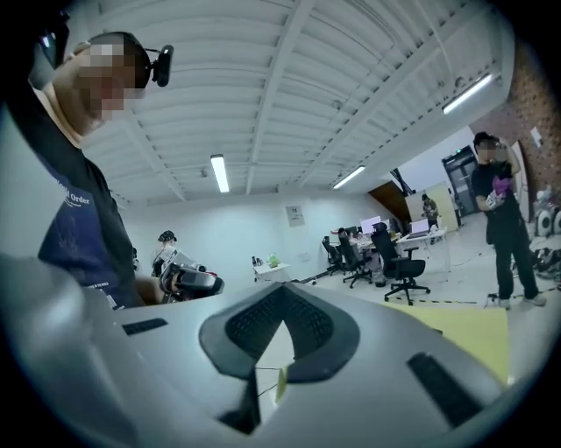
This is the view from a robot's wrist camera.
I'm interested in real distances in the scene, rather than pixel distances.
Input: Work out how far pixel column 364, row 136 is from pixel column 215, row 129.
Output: 2.81 m
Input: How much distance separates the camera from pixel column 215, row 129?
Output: 1.60 m
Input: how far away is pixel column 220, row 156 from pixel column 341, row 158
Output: 2.81 m
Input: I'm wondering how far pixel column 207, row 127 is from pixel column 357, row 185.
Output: 4.55 m
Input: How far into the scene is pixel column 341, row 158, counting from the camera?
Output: 3.01 m
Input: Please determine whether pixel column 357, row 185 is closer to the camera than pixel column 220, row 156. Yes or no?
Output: no
